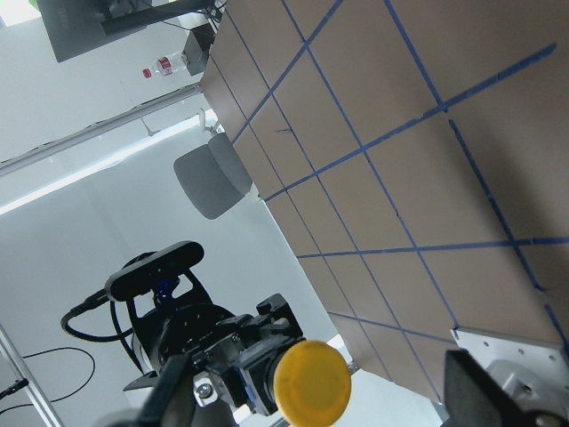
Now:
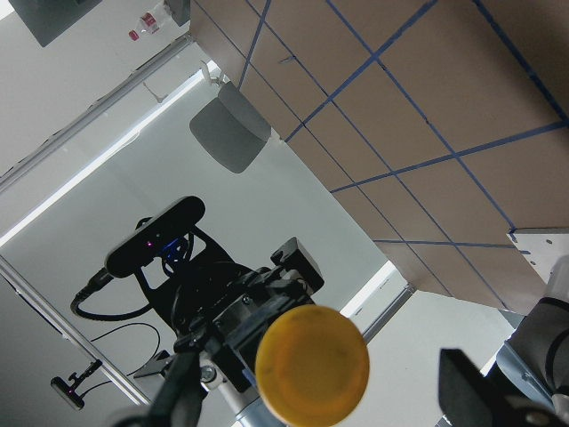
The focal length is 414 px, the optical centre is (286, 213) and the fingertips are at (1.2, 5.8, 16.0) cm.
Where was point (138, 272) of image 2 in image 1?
[130, 300]
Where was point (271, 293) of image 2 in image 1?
[265, 333]
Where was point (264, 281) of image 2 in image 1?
[258, 324]
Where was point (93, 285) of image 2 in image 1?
[89, 303]
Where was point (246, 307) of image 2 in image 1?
[234, 344]
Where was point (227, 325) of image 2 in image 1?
[215, 356]
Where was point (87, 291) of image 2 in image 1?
[83, 308]
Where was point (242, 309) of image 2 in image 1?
[230, 345]
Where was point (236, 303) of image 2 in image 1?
[226, 340]
